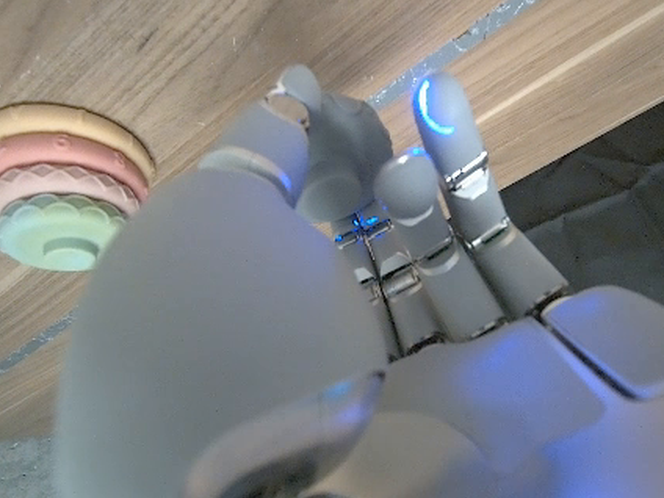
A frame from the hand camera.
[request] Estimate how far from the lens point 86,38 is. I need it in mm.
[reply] Approximately 219 mm.
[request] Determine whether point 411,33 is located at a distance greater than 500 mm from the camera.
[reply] no
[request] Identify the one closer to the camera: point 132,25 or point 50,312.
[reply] Going with point 132,25.
